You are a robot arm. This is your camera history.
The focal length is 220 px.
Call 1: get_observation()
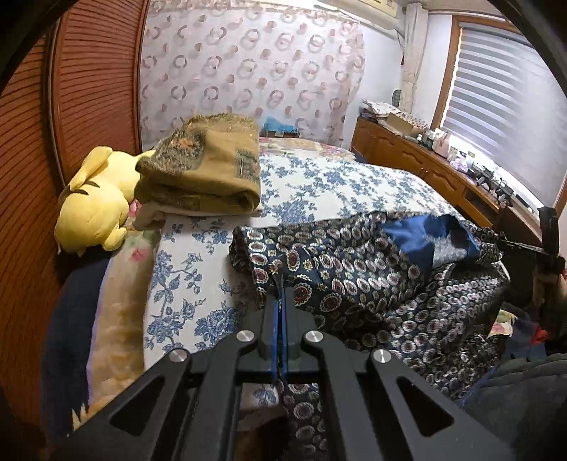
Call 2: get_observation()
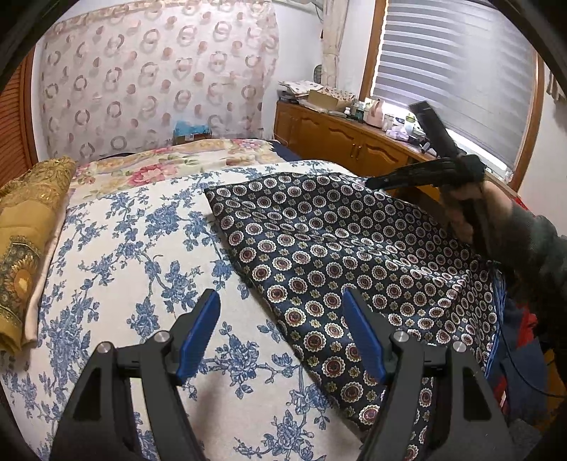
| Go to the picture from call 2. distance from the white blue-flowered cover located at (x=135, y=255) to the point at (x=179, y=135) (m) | 1.821 |
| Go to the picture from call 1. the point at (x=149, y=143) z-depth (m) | 1.784 |
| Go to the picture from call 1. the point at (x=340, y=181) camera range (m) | 0.438 |
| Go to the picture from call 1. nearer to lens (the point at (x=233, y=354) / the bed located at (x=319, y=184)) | point at (x=233, y=354) |
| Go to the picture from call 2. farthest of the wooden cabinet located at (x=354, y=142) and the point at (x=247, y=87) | point at (x=247, y=87) |
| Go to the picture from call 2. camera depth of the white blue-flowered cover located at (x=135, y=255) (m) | 0.198 |
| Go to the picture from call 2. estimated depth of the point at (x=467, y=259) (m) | 0.219 |
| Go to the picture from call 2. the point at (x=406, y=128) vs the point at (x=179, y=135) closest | point at (x=406, y=128) |
